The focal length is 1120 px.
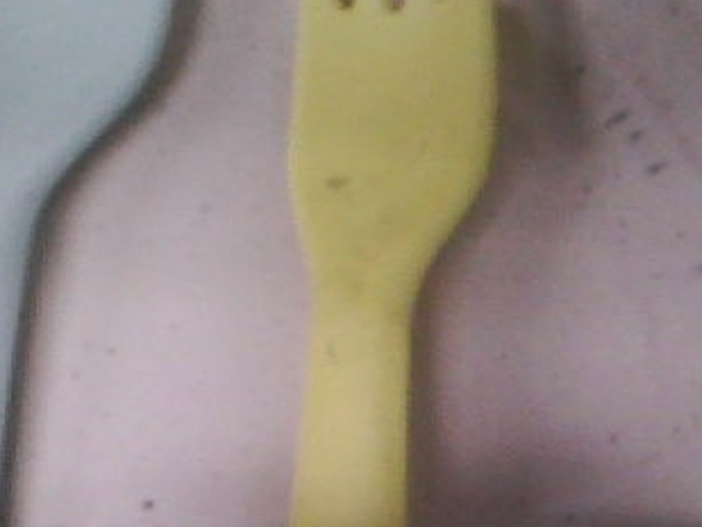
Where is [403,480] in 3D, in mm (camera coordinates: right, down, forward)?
(5, 22, 114)

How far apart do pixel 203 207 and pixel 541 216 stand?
41mm

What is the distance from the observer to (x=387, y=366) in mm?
118

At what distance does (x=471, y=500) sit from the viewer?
13.1 cm

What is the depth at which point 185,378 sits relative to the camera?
0.131m

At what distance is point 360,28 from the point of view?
0.130 meters

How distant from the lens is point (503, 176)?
0.136 metres

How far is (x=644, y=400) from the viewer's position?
0.134m

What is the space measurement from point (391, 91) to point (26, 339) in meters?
0.051

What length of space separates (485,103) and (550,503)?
1.86 inches

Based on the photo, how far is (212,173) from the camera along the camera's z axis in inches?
5.31

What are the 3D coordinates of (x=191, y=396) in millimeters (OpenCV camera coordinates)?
(-19, 16, 130)

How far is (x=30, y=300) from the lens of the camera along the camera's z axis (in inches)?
5.16

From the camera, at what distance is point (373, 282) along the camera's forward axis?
0.121 meters

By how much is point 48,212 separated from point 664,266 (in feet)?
0.243

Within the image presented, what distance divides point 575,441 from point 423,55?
4.9 cm

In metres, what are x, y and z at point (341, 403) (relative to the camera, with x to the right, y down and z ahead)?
(-0.001, 0.015, 0.117)
